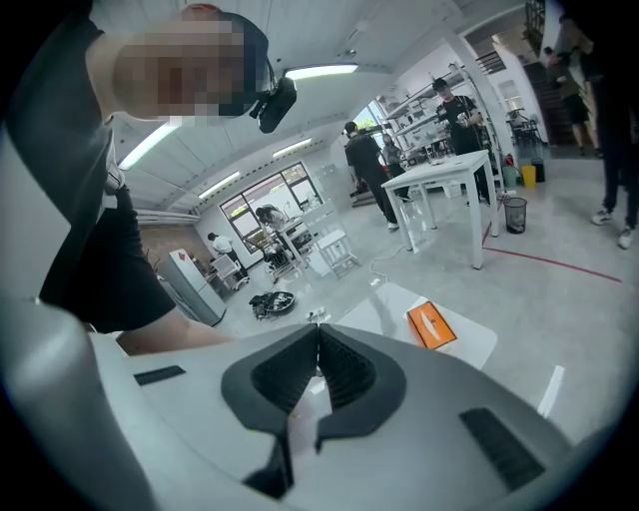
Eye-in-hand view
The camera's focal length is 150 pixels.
- Depth check: is pixel (201, 303) in front of pixel (319, 184) from the camera's point of view? Yes or no?
- yes
- Give the depth of pixel (345, 187) relative to the camera.
- 17.3 ft
- Which would the camera see as farther away: pixel (193, 157) or pixel (241, 196)?
- pixel (241, 196)
- does pixel (304, 307) exceed 2 ft in distance from the camera
Yes or no?
- yes
- How far do you reckon pixel (241, 196) is from pixel (304, 307)?
- 14.7 ft
- Please report the distance between the lens and pixel (219, 129).
- 6.1 ft
